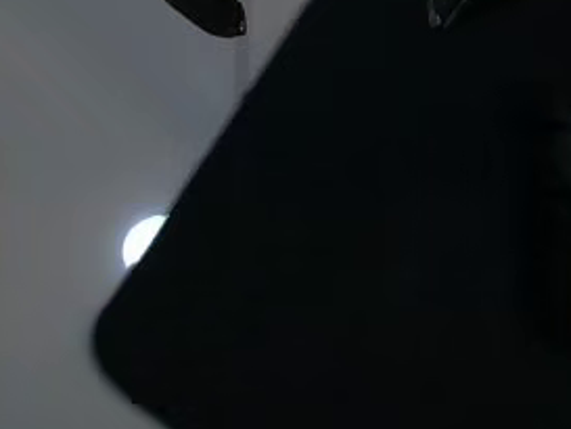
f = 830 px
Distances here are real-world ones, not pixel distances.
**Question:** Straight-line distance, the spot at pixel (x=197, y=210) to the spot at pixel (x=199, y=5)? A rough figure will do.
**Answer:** 54 centimetres.

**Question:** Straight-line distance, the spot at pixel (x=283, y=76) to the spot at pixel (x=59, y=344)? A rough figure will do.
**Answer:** 27 centimetres.

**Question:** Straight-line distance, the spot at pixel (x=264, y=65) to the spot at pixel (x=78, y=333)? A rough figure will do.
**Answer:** 25 centimetres.

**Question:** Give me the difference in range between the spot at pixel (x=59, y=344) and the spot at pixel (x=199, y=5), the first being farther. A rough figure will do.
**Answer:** 56 centimetres.

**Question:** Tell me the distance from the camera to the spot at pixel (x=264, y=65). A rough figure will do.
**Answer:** 64 centimetres.

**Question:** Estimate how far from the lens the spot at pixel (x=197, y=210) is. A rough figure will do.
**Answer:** 64 centimetres.

